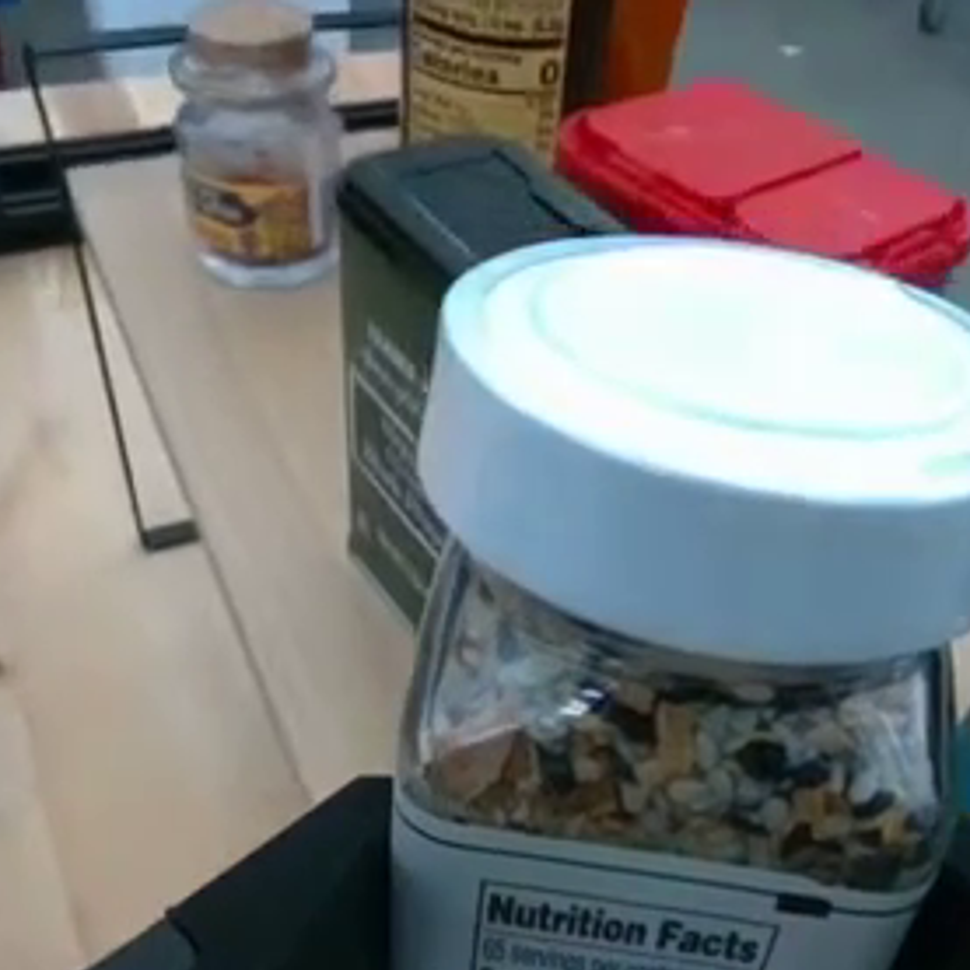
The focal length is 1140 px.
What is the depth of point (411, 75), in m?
0.25
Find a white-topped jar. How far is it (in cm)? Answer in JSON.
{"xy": [740, 453], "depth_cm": 6.8}
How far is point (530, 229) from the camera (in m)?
0.17
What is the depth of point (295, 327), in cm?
28.8
